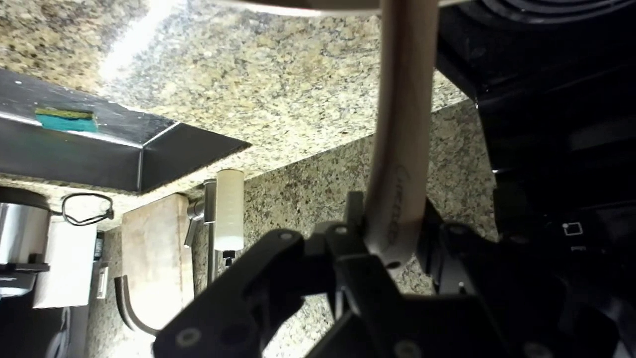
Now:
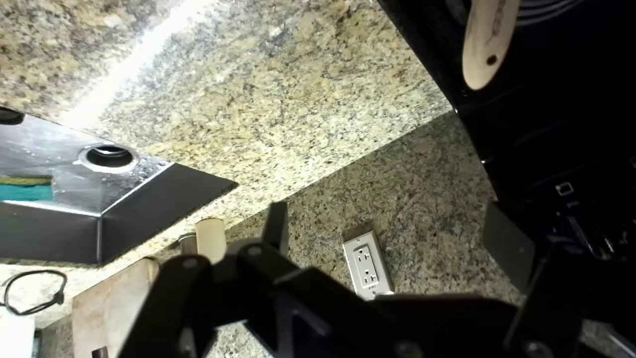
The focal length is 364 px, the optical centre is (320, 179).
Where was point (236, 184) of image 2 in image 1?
[250, 144]
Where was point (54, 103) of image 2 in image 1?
[50, 68]
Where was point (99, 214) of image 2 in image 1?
[141, 145]
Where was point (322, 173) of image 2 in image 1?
[339, 142]
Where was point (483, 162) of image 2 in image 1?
[495, 171]
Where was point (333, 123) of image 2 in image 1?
[342, 98]
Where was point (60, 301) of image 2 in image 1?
[111, 216]
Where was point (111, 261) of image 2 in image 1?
[148, 192]
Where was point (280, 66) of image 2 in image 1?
[271, 43]
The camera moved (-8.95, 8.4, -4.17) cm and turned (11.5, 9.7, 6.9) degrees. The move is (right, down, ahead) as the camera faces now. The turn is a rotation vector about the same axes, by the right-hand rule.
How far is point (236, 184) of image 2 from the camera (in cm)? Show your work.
Same point in image 1: (250, 144)
Lens distortion: small
With the camera's turn undone = (250, 144) rotated by (-11.5, -9.7, -6.9) degrees = (183, 230)
Shift in x = 183 - 236 = -53 px
Pixels from centre = 183 - 320 = -137 px
Depth = (focal length × move right - pixels from centre × move ahead) / shift = (364 × (-8.95) - (-137) × (-4.17)) / (-53) = (-3257.8 - 571.29) / (-53) = -3829.09 / (-53) = 72.2 cm
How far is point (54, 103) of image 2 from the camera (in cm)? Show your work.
Same point in image 1: (50, 68)
Lens distortion: small
With the camera's turn undone = (50, 68) rotated by (-11.5, -9.7, -6.9) degrees = (-57, 174)
Shift in x = -57 - 54 = -111 px
Pixels from centre = -57 - 320 = -377 px
Depth = (focal length × move right - pixels from centre × move ahead) / shift = (364 × (-8.95) - (-377) × (-4.17)) / (-111) = (-3257.8 - 1572.09) / (-111) = -4829.89 / (-111) = 43.5 cm
